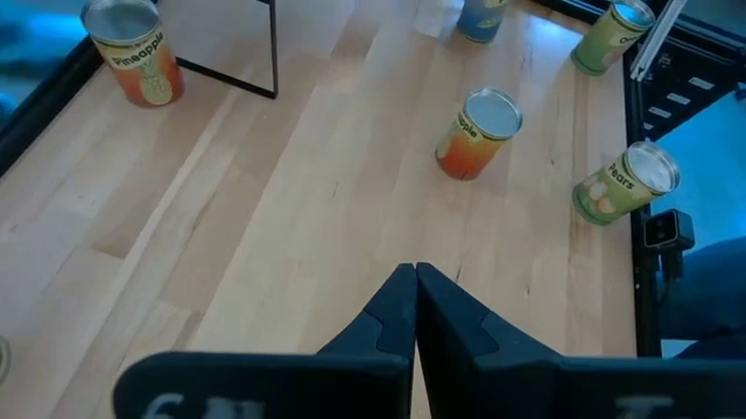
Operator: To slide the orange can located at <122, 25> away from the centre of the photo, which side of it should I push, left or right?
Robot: Right.
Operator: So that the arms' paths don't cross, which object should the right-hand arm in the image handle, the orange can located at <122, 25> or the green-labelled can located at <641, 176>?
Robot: The green-labelled can.
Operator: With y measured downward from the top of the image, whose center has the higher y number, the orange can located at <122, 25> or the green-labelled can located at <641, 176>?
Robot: The green-labelled can.
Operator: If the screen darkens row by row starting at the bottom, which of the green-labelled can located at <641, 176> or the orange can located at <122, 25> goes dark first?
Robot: The green-labelled can.
